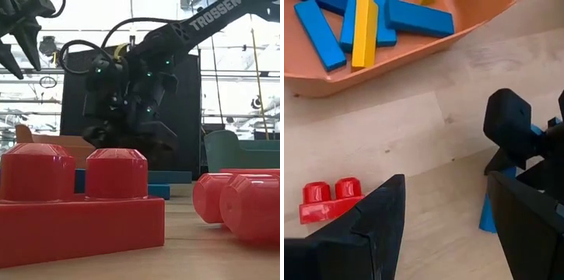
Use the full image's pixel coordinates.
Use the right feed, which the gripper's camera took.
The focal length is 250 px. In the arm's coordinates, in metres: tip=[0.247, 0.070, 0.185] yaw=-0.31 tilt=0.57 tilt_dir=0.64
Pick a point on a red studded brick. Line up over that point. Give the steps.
Red studded brick: at (331, 200)
Where the gripper would land: (370, 176)
Offset right in the picture: about -0.042 m
Offset up in the picture: about -0.022 m
Picture right, in the arm's axes = (cos(yaw), sin(yaw)) = (cos(-0.31), sin(-0.31)) = (0.952, -0.305)
Picture up, in the arm's axes = (-sin(yaw), cos(yaw)) = (0.305, 0.952)
Move = offset right * picture right + offset up * picture up = -0.042 * (0.952, -0.305) + (-0.022) * (0.305, 0.952) = (-0.047, -0.008) m
Goal = tip + move = (0.247, 0.070) + (-0.047, -0.008) = (0.200, 0.062) m
Distance to move = sqrt((-0.047)^2 + (-0.008)^2) = 0.048 m
Lined up before the move (within 0.02 m)? 0.048 >= 0.02, so no
